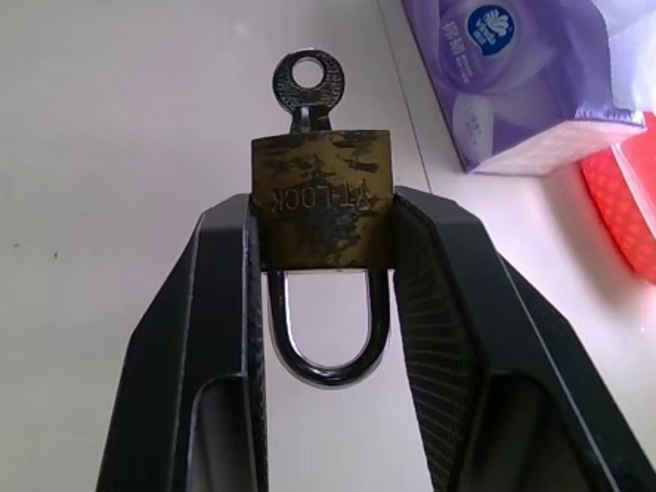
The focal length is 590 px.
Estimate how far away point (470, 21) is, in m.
0.286
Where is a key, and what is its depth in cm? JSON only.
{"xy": [306, 86], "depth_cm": 11.1}
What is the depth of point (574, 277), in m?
0.313
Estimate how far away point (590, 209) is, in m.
0.348
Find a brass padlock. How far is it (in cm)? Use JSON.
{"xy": [321, 201], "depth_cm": 9.3}
